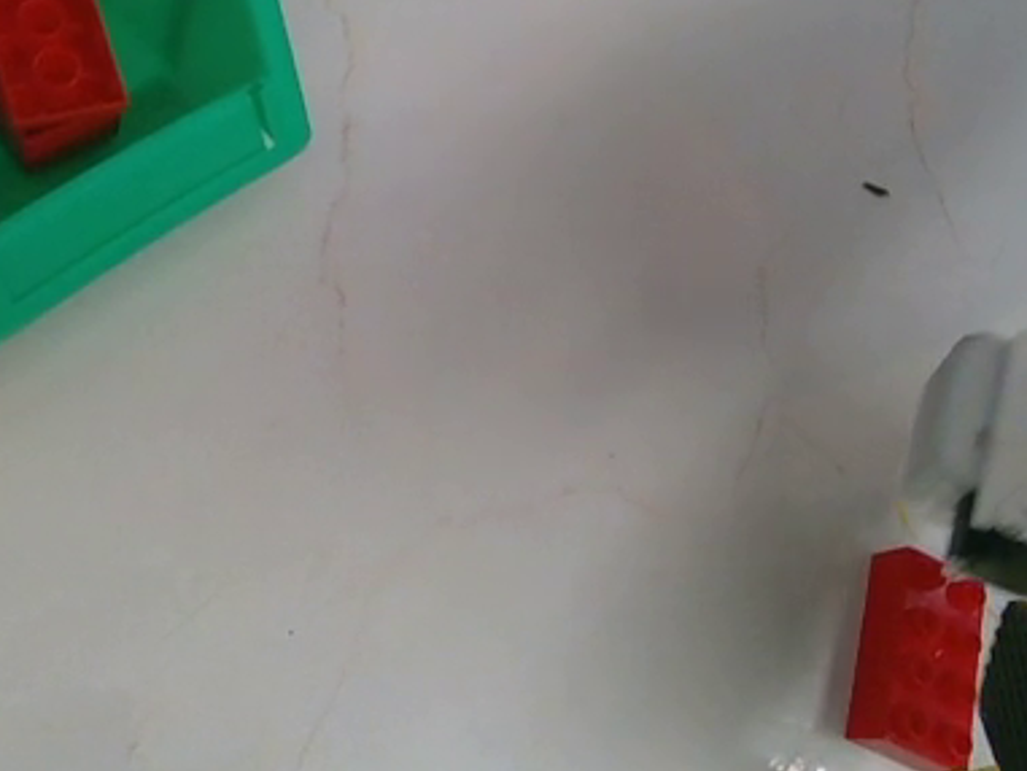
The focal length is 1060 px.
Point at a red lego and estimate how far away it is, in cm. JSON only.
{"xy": [915, 680], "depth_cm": 32.9}
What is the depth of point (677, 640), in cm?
33.4
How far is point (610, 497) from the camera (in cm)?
34.6
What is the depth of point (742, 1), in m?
0.458
